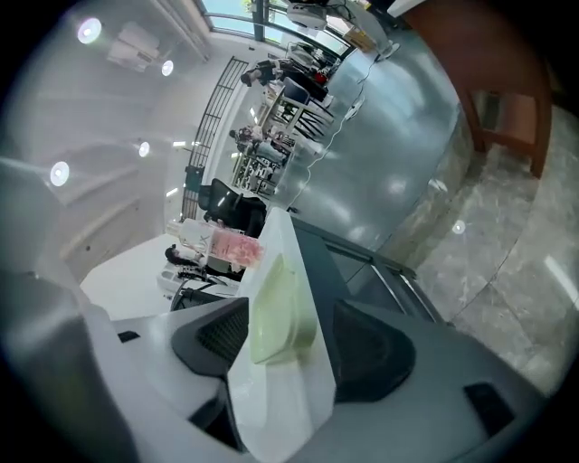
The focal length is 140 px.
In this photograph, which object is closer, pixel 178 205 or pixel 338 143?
pixel 338 143

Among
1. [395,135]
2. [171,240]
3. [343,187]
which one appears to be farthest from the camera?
[171,240]

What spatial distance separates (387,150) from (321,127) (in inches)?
63.44

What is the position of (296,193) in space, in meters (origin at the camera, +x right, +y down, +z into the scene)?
(0.080, -0.517, 1.771)

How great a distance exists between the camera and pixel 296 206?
5.265ft

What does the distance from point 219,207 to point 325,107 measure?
234.8 centimetres

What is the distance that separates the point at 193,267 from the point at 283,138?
353.5 cm

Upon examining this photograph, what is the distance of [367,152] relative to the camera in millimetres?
753

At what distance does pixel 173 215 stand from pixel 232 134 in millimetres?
5744

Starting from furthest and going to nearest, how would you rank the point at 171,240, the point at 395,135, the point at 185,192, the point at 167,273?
the point at 185,192 > the point at 171,240 > the point at 167,273 > the point at 395,135

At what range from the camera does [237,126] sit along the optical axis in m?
4.770

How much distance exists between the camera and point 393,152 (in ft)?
1.854

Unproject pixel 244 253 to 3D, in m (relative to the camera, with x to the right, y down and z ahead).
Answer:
(-0.093, 0.044, 0.267)

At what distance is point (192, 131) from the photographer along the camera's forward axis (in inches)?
168.16

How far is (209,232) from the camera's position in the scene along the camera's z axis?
0.245m

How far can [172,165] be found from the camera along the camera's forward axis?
15.315 feet

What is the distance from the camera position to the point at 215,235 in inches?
9.79

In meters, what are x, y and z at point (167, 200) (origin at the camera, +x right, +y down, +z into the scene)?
(-6.050, -1.564, 5.312)

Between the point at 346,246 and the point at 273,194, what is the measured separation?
314.7 centimetres

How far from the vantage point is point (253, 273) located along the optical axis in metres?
0.308

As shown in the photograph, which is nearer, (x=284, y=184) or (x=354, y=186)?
(x=354, y=186)

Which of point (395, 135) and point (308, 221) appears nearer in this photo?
point (395, 135)

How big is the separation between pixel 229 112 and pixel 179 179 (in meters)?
3.763
